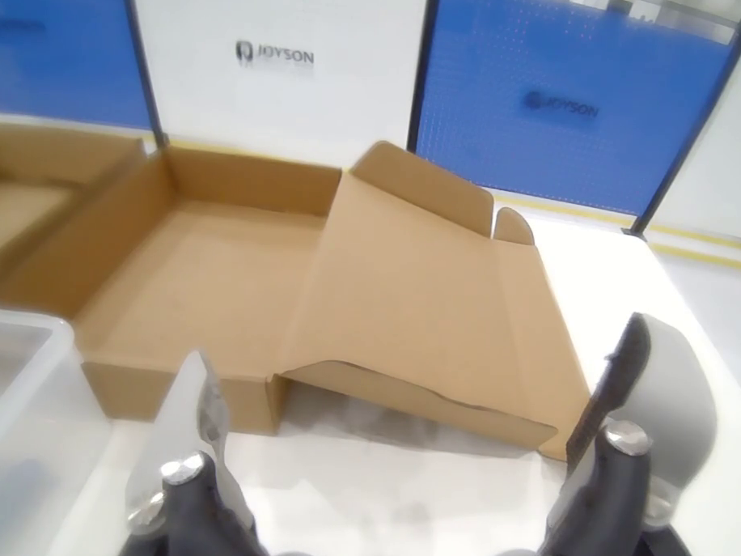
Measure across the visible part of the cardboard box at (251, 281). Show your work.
Actual size ≈ 49.2 cm
Endpoints: (22, 262), (557, 308)
Apparent size = √((557 - 22)² + (308 - 262)²) = 537 px
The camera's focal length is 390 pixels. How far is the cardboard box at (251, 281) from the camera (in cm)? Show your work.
Distance = focal length × actual size / apparent size = 390 × 49.2 / 537 = 35.7 cm
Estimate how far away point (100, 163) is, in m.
0.450
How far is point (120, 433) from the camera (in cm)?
27.1
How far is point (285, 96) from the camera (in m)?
2.093
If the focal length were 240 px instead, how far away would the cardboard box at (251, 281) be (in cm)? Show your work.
Distance = focal length × actual size / apparent size = 240 × 49.2 / 537 = 22.0 cm
